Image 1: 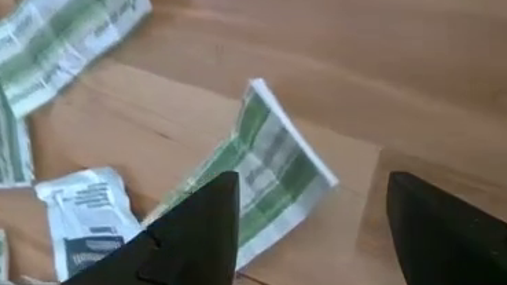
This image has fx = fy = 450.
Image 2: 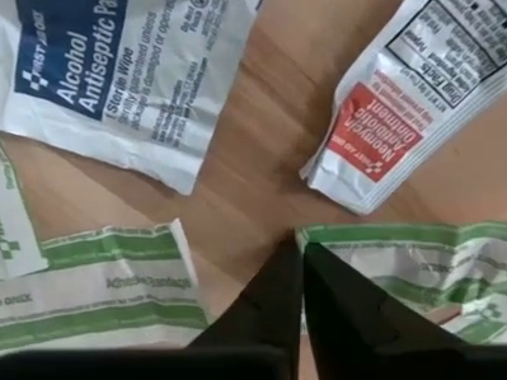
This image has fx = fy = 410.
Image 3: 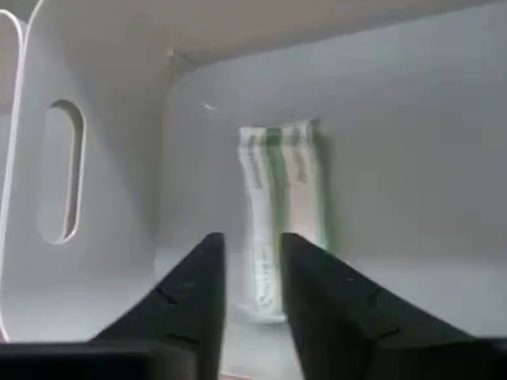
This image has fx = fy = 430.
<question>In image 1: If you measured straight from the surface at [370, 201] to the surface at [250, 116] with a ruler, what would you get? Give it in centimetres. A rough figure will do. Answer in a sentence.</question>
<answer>distance from the surface at [370, 201] to the surface at [250, 116] is roughly 4 centimeters</answer>
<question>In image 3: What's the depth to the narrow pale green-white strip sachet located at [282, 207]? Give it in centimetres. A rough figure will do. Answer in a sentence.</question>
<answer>In camera coordinates, the narrow pale green-white strip sachet located at [282, 207] has a depth of 18 centimeters.</answer>
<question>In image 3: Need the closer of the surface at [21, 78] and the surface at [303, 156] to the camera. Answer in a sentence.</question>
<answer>Out of the surface at [21, 78] and the surface at [303, 156], closest to the camera is the surface at [21, 78].</answer>
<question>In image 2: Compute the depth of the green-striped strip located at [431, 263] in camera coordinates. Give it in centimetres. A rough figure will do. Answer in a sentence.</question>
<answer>The green-striped strip located at [431, 263] appears at a camera distance of 10 centimeters.</answer>
